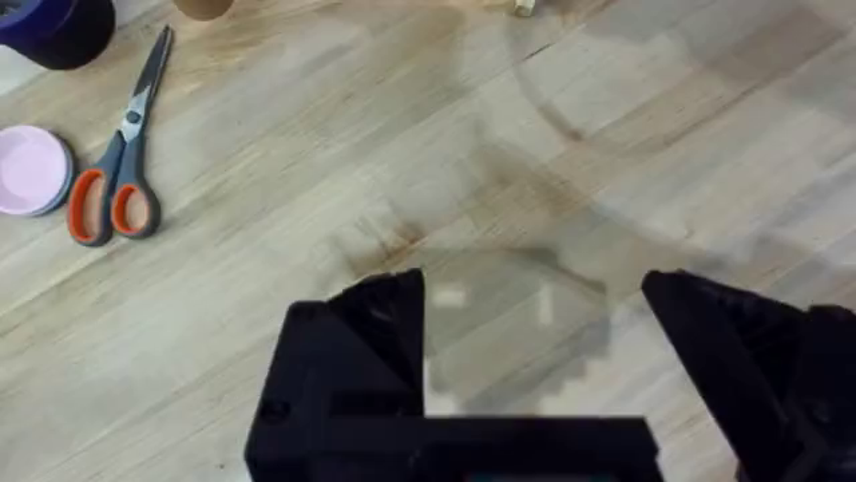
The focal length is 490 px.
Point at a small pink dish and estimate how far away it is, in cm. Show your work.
Position in the image: (28, 170)
Edge pixels: (38, 127), (38, 214)
Apparent size = 214 − 127 = 87 px
Physical size ≈ 7.7 cm
Distance = focal length × physical size ÷ apparent size = 490 × 7.7 ÷ 87 = 43.4 cm
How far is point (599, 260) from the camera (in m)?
0.42
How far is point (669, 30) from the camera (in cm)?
44.2
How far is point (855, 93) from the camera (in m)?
0.43
